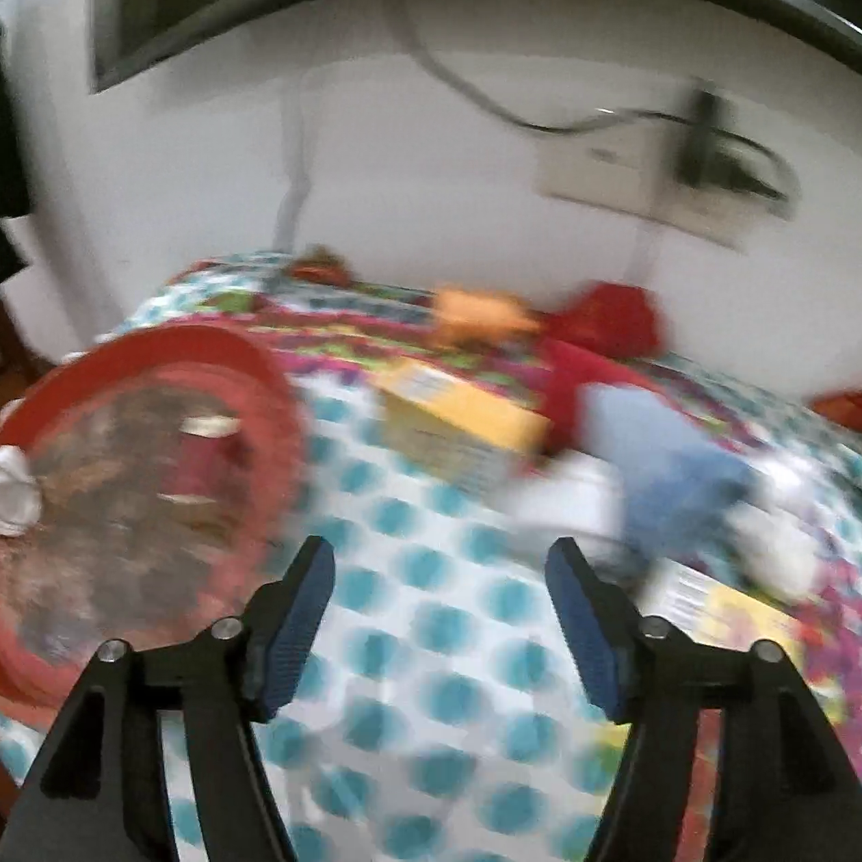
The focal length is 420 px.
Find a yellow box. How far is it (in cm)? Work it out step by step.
Location: (466, 434)
Endpoints: (378, 391), (522, 463)
Size in pixels = √((522 − 378)² + (463 − 391)²) = 161 px
True size ≈ 8.7 cm
Distance = focal length × true size / size in pixels = 420 × 8.7 / 161 = 22.7 cm
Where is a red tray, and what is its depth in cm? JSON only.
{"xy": [222, 363], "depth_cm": 31.7}
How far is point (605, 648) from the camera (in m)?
0.071
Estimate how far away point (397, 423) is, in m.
0.239
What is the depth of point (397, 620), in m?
0.187
